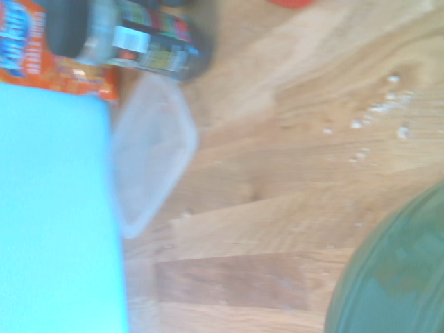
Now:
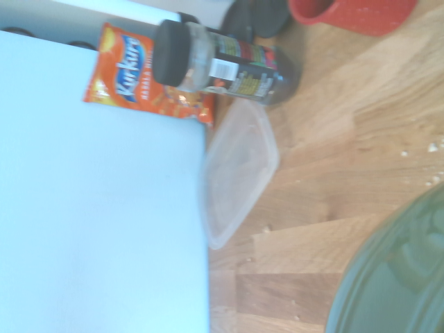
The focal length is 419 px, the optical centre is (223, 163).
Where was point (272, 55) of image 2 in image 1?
[184, 25]
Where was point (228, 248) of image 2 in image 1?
[144, 235]
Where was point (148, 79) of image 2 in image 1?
[37, 50]
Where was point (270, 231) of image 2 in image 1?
[191, 215]
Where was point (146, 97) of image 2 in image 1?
[36, 71]
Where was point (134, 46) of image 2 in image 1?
[18, 12]
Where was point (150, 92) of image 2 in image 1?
[40, 65]
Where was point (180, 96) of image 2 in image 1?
[76, 71]
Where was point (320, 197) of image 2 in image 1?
[242, 177]
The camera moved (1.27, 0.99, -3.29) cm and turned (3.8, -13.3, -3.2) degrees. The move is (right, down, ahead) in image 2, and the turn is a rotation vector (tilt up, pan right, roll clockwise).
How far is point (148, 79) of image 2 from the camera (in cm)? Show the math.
Same point in image 1: (37, 50)
Lens distortion: small
With the camera's turn undone = (37, 50) rotated by (-3.8, 13.3, 3.2) degrees = (151, 79)
Disparity in x = 151 − 148 = 3 px, too small to triangulate
Depth by eye ≈ 60.7 cm
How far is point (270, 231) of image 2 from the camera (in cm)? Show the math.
Same point in image 1: (191, 215)
Lens distortion: small
With the camera's turn undone = (191, 215) rotated by (-3.8, 13.3, 3.2) degrees = (285, 245)
Disparity in x = 285 − 270 = 15 px
Pixels from centre = 285 − 223 = 62 px
Depth = (focal length × move right − pixels from centre × move ahead) / disparity = (419 × 1.27 − 62 × (-3.29)) / 15 = (532.13 − (-203.98)) / 15 = 736.11 / 15 = 49.1 cm
